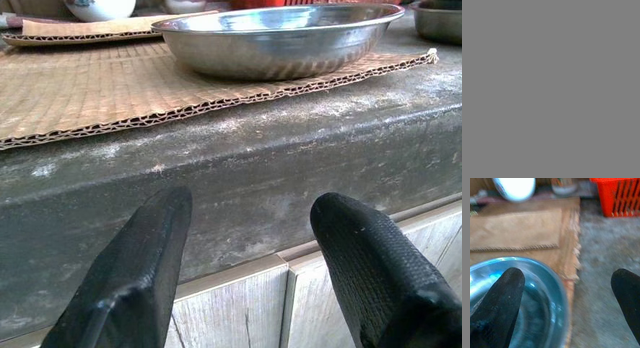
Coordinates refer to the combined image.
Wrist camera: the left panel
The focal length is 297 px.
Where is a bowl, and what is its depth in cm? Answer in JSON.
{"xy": [278, 40], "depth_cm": 14.8}
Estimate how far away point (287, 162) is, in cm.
14.3
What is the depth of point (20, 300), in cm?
13.8
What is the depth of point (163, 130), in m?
0.145
